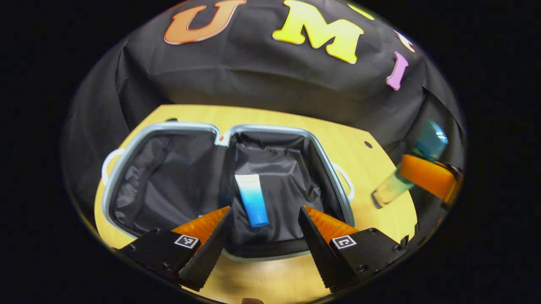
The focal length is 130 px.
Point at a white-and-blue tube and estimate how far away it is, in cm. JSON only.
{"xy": [252, 200], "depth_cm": 21.4}
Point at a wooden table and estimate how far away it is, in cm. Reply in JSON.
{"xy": [295, 119], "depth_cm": 51.8}
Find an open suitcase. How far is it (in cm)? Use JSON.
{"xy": [169, 177], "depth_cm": 19.5}
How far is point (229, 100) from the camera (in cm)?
46.4
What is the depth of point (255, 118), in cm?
46.6
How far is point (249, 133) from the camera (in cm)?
31.6
